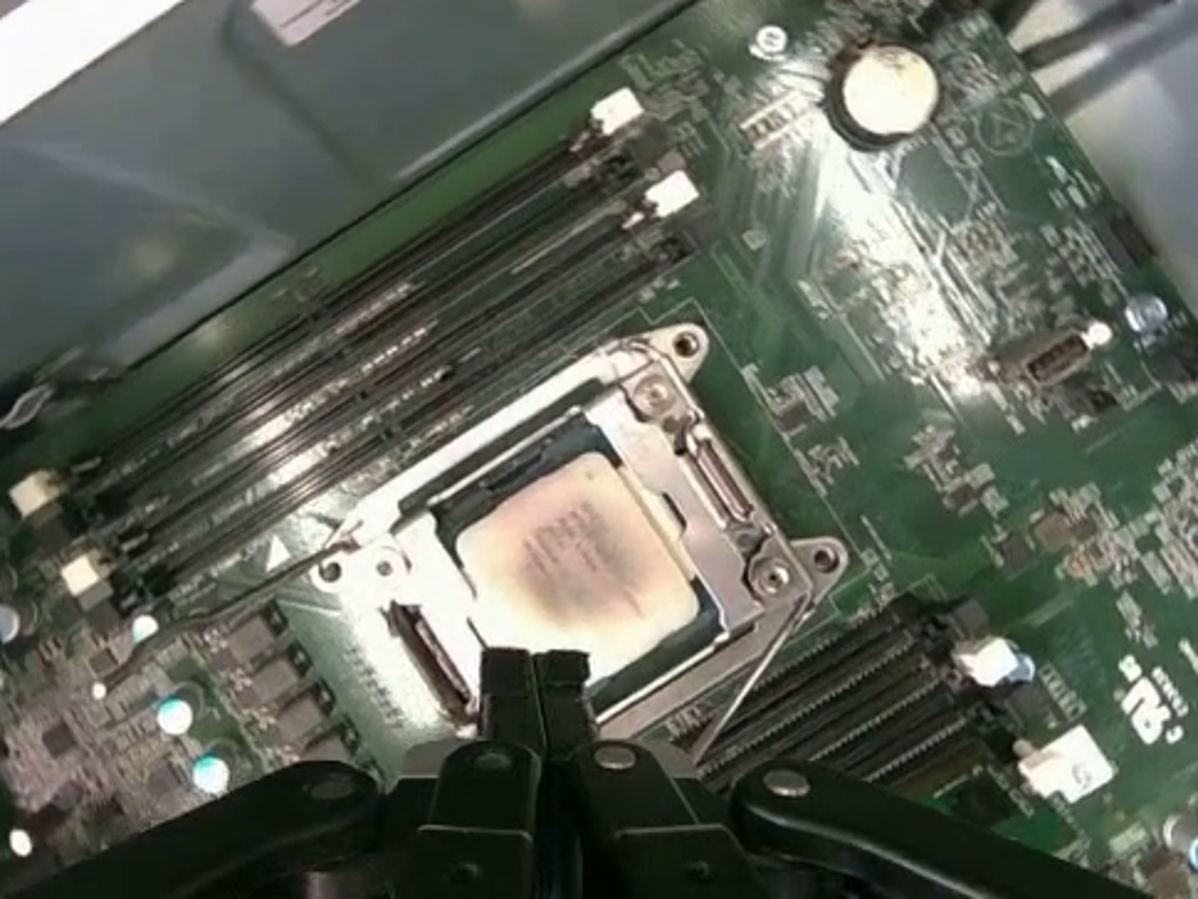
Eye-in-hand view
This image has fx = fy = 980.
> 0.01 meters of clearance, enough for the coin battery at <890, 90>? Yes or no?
No.
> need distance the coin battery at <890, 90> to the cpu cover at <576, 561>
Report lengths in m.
0.122 meters.
